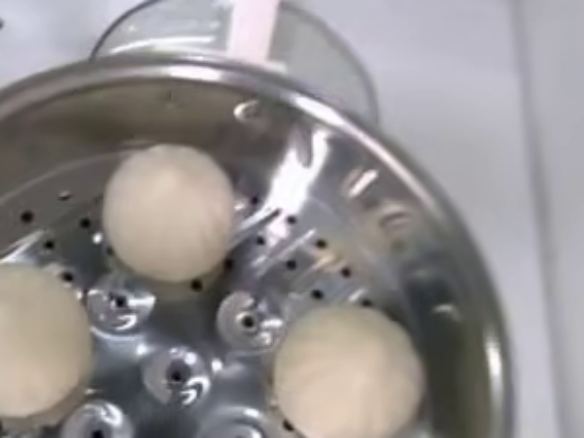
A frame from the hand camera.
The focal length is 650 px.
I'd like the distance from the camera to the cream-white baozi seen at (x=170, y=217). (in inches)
approx. 13.2 inches
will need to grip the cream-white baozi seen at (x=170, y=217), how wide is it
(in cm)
approx. 7.0 centimeters
